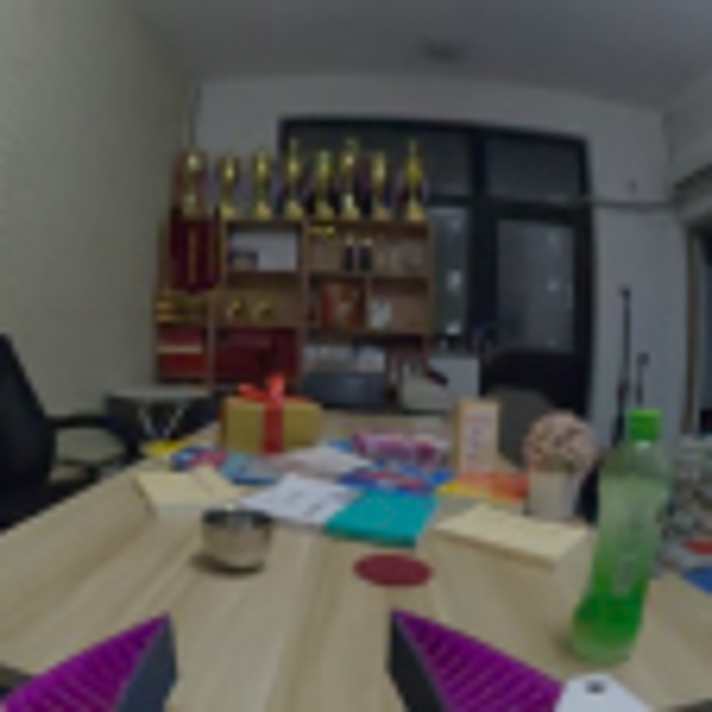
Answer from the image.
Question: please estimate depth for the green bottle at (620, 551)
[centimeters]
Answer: Approximately 35.6 centimeters.

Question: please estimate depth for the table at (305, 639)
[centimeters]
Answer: Approximately 42.4 centimeters.

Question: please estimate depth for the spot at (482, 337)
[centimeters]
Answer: Approximately 385.3 centimeters.

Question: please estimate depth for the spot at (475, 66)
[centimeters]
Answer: Approximately 355.7 centimeters.

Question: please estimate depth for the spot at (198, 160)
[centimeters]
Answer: Approximately 364.4 centimeters.

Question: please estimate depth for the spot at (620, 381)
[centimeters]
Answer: Approximately 378.9 centimeters.

